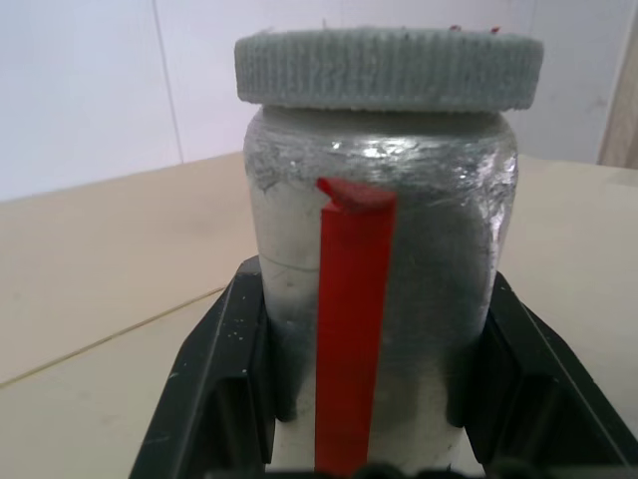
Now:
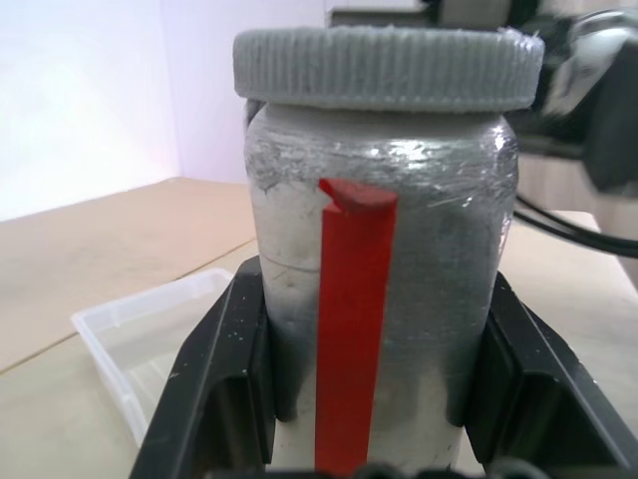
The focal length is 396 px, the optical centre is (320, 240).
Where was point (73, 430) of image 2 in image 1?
hidden
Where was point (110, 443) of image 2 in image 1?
hidden
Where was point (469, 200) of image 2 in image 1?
moved
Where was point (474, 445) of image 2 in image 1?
on the gripper
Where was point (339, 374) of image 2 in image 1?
moved
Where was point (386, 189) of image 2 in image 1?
moved
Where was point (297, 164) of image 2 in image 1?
moved
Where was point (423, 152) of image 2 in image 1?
moved
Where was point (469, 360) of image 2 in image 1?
on the gripper
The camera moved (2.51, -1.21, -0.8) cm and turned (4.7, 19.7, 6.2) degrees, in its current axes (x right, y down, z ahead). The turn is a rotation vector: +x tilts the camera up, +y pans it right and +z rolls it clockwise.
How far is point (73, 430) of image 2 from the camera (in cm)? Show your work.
In image 1: hidden, so can't triangulate
Depth by eye ≈ 19.8 cm
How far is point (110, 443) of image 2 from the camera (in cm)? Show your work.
In image 1: hidden, so can't triangulate
Depth by eye ≈ 19.0 cm
